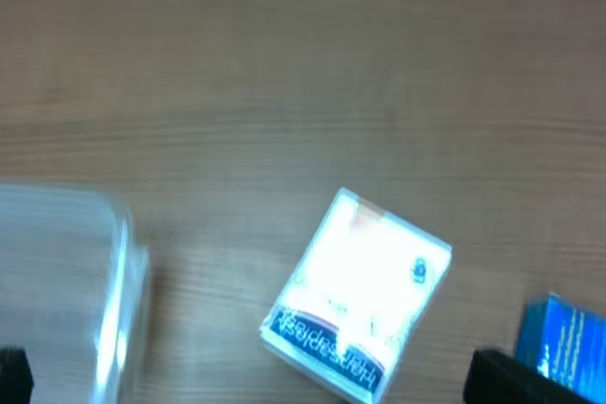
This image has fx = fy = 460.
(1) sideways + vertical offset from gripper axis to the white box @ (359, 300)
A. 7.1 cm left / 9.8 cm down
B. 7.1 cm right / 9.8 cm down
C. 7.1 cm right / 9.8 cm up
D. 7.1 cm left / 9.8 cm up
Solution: B
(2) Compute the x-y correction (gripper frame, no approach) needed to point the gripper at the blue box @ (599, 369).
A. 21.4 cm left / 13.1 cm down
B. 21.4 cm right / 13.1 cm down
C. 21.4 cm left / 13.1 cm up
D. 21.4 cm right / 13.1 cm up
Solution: B
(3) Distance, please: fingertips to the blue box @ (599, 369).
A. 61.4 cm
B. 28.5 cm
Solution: B
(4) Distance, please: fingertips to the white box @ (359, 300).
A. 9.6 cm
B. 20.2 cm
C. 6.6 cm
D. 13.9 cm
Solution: B
